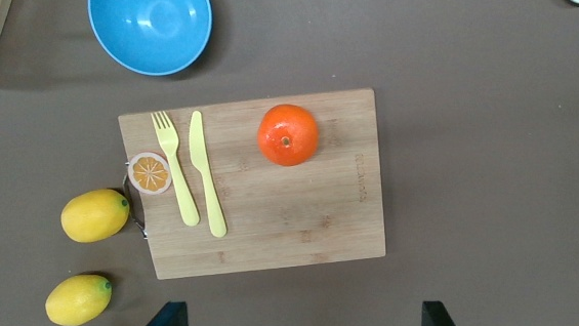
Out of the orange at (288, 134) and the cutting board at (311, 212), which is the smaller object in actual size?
the orange

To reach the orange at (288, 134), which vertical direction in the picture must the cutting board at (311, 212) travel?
up

